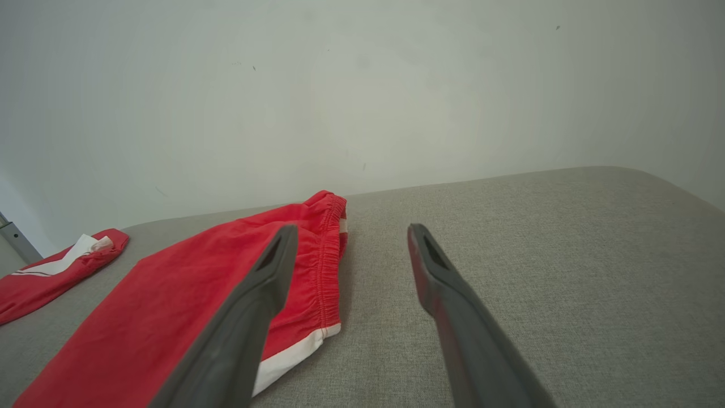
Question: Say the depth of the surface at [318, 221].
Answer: 26.1 cm.

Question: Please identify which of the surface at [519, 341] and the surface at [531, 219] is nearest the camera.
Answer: The surface at [519, 341].

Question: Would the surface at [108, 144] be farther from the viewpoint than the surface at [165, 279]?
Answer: Yes.

